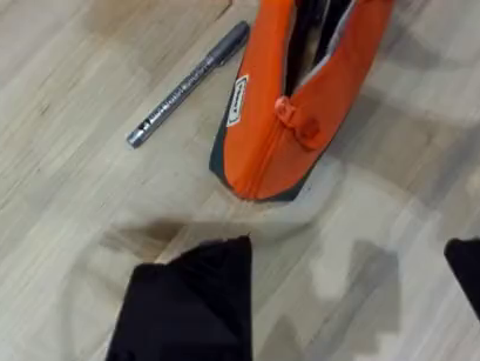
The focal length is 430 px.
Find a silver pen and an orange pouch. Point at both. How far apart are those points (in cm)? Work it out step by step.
Silver pen: at (230, 42), depth ≈ 36.2 cm
Orange pouch: at (283, 119), depth ≈ 26.7 cm
Gap across the image ≈ 9.4 cm
Depth gap = 36.2 − 26.7 = 9.5 cm
Total distance = √(gap across the image² + depth gap²) = √(9.4² + 9.5²) = 13.4 cm
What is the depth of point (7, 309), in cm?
32.5
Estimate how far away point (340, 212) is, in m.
0.360
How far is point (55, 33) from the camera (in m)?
0.354
